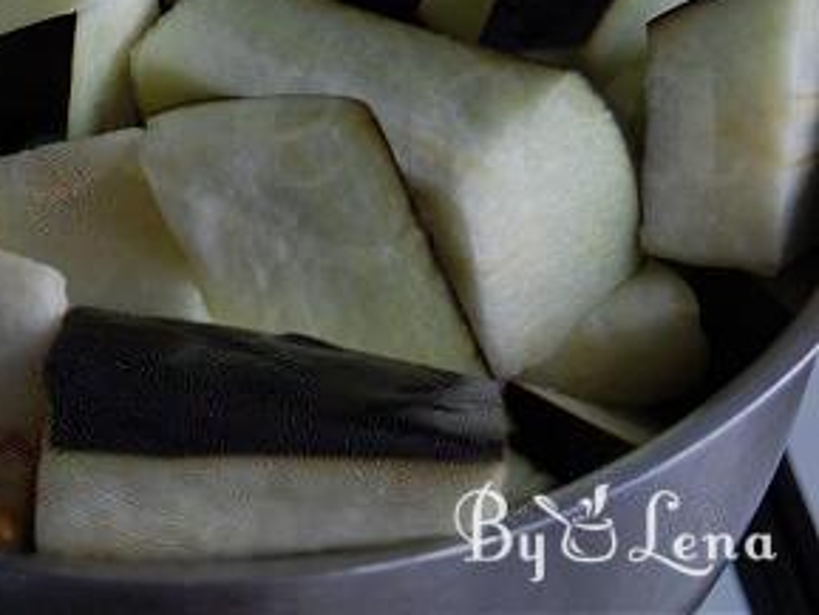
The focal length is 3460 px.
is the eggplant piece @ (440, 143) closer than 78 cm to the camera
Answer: yep
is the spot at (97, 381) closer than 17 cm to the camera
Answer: nope
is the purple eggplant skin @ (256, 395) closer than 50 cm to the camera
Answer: yep
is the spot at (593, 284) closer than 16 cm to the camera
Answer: nope
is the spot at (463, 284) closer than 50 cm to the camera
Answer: yep
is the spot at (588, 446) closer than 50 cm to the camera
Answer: yep
